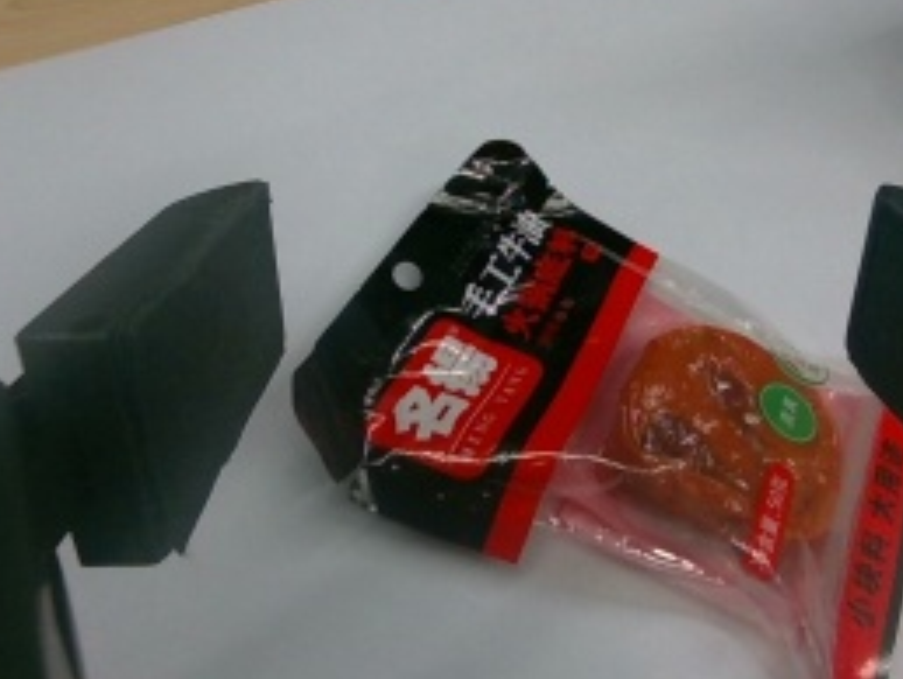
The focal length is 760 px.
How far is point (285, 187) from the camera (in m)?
0.239
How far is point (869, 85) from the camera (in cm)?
33.4
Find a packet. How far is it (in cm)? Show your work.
Location: (540, 386)
Opposite edges: (369, 277), (891, 637)
Size in pixels = sqrt((891 - 369)^2 + (637 - 277)^2) = 634 px
Physical size: about 15.4 cm
Distance = focal length * physical size / size in pixels = 760 * 15.4 / 634 = 18.5 cm
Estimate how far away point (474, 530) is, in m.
0.173
